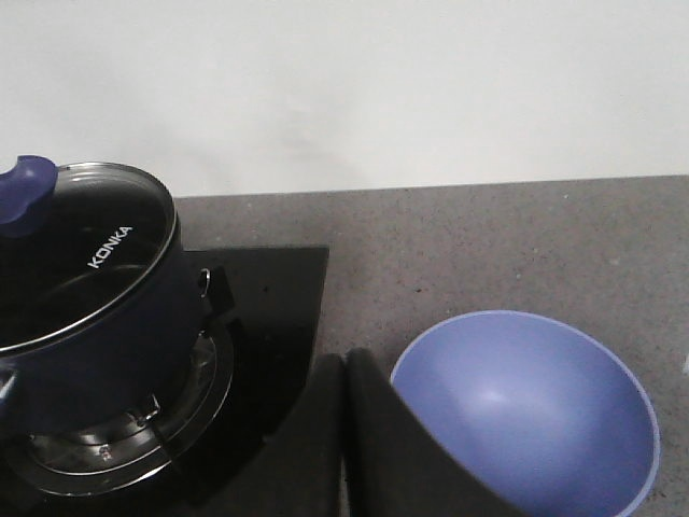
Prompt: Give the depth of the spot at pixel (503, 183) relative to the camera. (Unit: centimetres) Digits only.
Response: 60.1

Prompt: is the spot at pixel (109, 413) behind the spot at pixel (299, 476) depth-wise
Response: Yep.

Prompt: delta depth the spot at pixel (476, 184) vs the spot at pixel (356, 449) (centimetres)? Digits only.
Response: 51.9

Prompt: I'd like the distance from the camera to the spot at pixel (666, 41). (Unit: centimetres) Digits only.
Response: 50.4

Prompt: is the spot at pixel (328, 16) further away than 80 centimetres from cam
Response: Nope.

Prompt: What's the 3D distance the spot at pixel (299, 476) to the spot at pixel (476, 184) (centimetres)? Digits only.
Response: 56.7

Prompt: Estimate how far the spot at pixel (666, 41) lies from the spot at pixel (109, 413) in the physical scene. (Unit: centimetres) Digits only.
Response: 56.8

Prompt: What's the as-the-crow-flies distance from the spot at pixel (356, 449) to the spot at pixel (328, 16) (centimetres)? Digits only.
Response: 49.2

